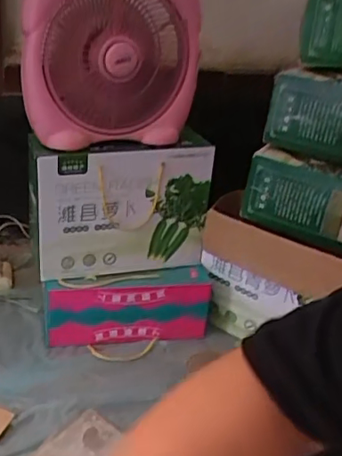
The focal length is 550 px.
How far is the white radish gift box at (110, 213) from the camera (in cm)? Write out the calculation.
Edges: (29, 203), (207, 203)
Actual span ≈ 35.9 cm
Span in pixels = 207 - 29 = 178 px
Depth = focal length * actual span / span in pixels = 550 * 35.9 / 178 = 110.9 cm
